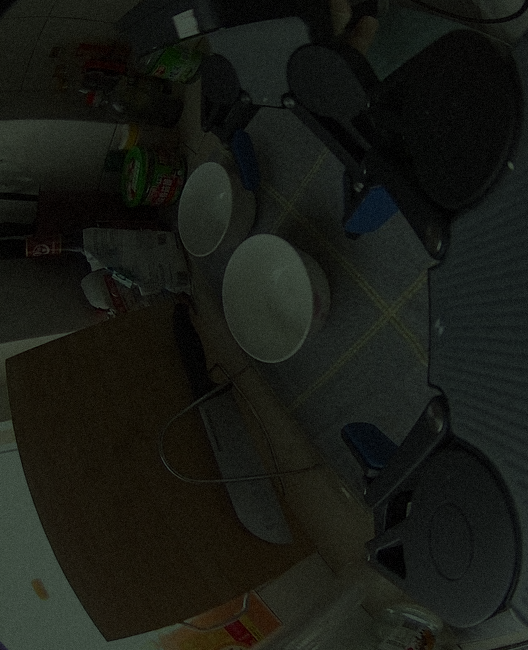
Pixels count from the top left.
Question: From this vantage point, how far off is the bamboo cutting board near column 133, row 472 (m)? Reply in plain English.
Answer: It's about 0.265 m away.

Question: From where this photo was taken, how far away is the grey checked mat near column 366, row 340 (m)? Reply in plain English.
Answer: 0.256 m, roughly.

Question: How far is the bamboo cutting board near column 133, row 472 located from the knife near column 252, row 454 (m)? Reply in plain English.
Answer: Close to 0.126 m.

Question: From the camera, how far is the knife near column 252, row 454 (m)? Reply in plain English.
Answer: I'd estimate 0.300 m.

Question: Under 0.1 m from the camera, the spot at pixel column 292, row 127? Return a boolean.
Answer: False

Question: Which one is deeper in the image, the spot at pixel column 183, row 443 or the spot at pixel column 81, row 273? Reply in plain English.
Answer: That would be the spot at pixel column 81, row 273.

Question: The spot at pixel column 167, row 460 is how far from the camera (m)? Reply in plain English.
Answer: About 0.277 m.

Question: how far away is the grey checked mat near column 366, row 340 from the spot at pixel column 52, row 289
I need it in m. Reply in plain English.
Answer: Roughly 0.483 m in a straight line.

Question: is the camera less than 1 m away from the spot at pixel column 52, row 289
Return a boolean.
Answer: True

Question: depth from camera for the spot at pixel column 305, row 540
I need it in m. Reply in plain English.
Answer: Roughly 0.255 m.

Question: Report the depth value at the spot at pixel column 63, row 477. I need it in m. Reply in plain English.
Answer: It's 0.238 m away.

